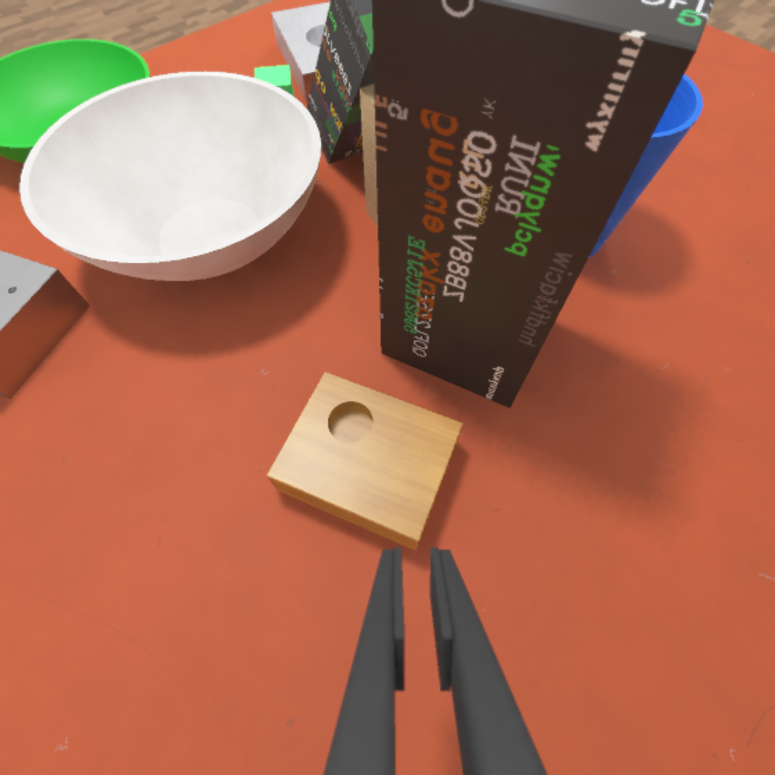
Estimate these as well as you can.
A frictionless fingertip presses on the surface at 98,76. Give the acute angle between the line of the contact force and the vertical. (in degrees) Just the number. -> 46
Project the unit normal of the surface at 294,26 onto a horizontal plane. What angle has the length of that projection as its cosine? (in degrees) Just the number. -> 90
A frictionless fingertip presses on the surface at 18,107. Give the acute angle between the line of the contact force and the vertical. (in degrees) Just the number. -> 41
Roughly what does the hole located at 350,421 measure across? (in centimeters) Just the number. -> 2.3
